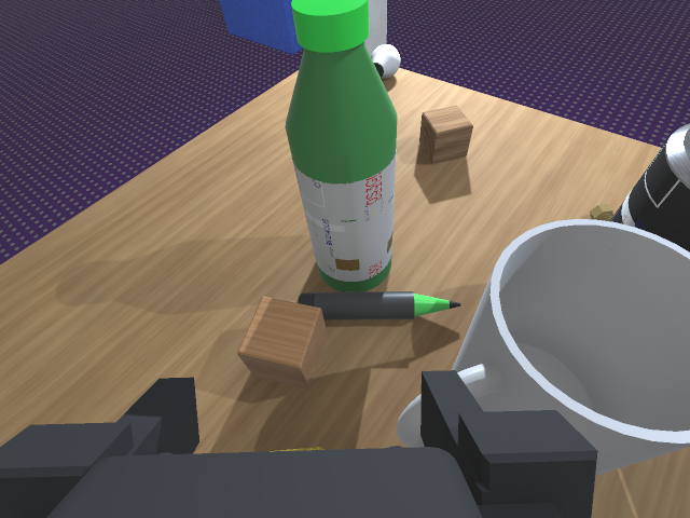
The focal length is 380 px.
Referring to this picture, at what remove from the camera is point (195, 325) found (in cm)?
26.2

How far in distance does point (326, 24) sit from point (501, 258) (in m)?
0.11

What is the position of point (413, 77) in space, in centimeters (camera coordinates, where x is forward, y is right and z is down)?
(43.4, 7.8, -20.7)

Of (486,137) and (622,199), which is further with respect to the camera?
(486,137)

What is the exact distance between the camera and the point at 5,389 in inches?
9.63

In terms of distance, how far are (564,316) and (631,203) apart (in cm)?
6.3

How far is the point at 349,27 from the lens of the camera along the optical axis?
0.470 ft

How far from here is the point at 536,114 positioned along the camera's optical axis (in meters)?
0.38

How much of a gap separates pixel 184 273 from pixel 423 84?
321 mm

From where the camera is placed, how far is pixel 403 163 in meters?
0.35

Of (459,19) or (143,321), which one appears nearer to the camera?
(143,321)

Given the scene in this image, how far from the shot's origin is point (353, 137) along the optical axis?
0.17m

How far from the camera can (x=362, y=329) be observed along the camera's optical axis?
25.1 centimetres

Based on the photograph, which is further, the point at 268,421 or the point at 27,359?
the point at 27,359

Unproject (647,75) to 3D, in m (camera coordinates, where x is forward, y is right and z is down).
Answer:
(1.806, 1.436, -0.873)

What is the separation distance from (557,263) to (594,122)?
184.4 centimetres

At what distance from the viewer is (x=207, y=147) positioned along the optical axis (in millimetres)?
383
